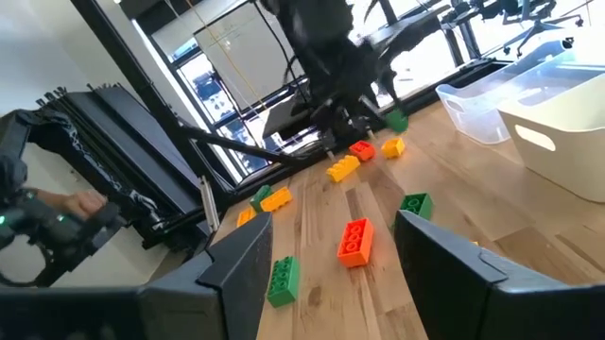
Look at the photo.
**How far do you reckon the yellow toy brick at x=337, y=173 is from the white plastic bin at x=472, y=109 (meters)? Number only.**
0.265

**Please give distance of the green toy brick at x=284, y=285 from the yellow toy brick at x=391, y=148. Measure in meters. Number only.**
0.327

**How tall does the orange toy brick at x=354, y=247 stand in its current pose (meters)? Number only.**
0.022

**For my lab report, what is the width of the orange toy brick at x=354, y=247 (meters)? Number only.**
0.037

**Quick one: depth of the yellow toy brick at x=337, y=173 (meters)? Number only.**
0.608

